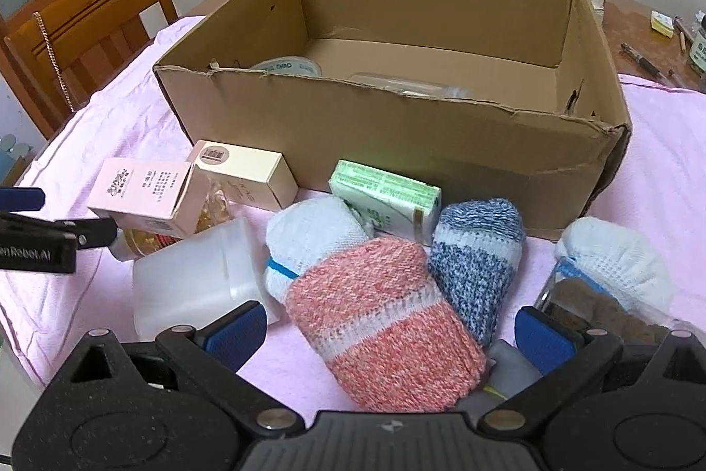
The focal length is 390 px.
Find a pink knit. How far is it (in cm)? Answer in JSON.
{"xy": [374, 314], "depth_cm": 15.5}
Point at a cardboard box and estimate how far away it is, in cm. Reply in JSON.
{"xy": [541, 132], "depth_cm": 16.7}
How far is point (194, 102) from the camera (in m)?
0.223
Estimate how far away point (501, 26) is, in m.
0.328
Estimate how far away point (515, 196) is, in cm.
20.8
